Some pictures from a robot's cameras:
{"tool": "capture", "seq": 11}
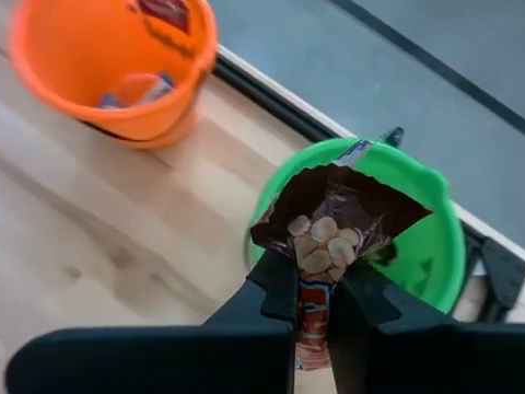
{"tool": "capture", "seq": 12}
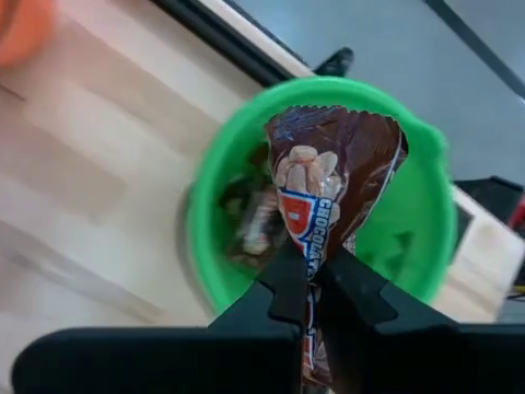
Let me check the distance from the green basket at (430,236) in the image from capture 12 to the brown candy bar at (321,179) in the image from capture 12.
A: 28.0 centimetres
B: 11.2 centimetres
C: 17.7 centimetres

C

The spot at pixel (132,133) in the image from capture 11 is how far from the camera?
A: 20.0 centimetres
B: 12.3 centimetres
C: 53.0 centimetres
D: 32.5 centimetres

D

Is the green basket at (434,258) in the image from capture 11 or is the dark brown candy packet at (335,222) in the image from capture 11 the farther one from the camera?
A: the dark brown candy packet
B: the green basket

B

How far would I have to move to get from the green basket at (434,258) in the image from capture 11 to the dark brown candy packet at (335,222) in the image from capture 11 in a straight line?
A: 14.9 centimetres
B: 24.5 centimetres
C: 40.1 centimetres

B

